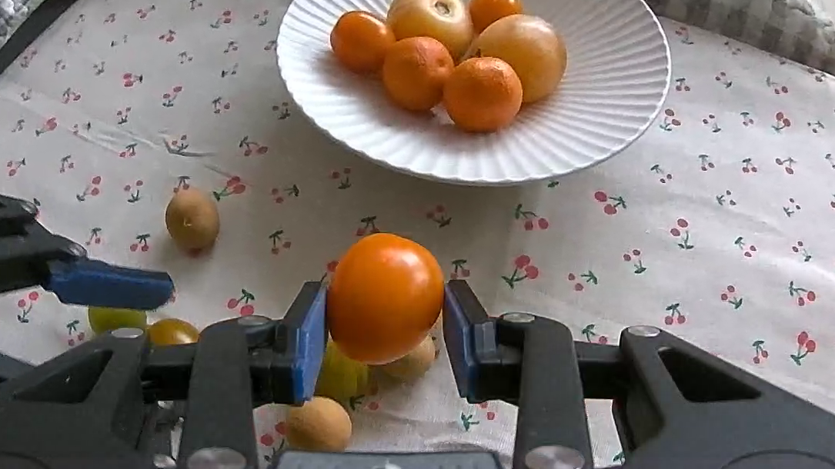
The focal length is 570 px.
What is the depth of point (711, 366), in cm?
7.3
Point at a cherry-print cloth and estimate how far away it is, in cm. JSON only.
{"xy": [774, 256], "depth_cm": 24.9}
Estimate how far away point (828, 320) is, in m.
0.220
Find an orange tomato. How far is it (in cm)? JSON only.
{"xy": [385, 298], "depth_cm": 13.4}
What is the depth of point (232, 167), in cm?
30.3
